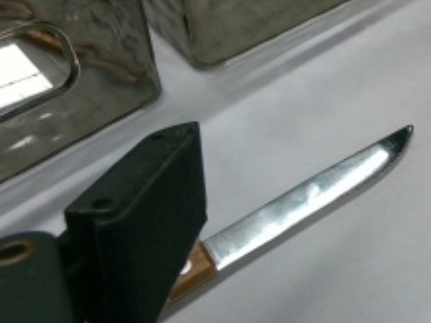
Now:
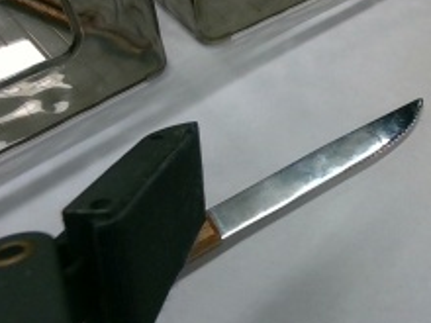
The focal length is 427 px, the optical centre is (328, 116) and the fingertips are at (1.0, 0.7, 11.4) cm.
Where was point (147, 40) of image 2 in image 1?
[143, 67]
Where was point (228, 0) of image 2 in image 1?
[222, 27]
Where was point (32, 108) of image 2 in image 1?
[30, 140]
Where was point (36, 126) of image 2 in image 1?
[33, 156]
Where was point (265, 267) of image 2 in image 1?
[260, 298]
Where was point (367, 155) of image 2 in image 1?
[358, 182]
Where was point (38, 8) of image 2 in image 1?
[36, 36]
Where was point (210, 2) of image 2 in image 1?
[205, 29]
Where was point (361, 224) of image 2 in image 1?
[353, 252]
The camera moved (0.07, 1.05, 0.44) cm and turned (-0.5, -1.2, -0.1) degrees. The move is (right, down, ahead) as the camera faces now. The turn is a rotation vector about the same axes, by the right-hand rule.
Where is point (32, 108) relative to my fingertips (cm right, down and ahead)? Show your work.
Same point in image 1: (30, 140)
Lens distortion: small
With the camera's turn undone = (30, 140) rotated by (0.5, 1.2, 0.1) degrees = (43, 135)
Parallax in y = 135 - 108 = 27 px
Pixels from centre = 135 - 116 = 19 px
Depth = (focal length × move down - pixels from centre × move ahead) / parallax = (427 × 1.05 - 19 × 0.44) / 27 = (448.35 - 8.36) / 27 = 439.99 / 27 = 16.3 cm
Right of the camera ≈ -11.5 cm
Down from the camera ≈ -0.3 cm
Offset = (right, down, depth) - fingertips = (-11.5, -0.3, 16.3) - (1.0, 0.7, 11.4) = (-12.5, -1.0, 4.9) cm
Would the fingertips close on that exact spot? no
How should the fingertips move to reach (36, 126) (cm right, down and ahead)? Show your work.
Same point in image 1: (33, 156)
Lens distortion: small
With the camera's turn undone = (33, 156) rotated by (0.5, 1.2, 0.1) degrees = (46, 151)
Parallax in y = 151 - 126 = 25 px
Pixels from centre = 151 - 116 = 35 px
Depth = (focal length × move down - pixels from centre × move ahead) / parallax = (427 × 1.05 - 35 × 0.44) / 25 = (448.35 - 15.4) / 25 = 432.95 / 25 = 17.3 cm
Right of the camera ≈ -12.0 cm
Down from the camera ≈ 0.4 cm
Offset = (right, down, depth) - fingertips = (-12.0, 0.4, 17.3) - (1.0, 0.7, 11.4) = (-13.0, -0.3, 5.9) cm
Would the fingertips close on that exact spot? no
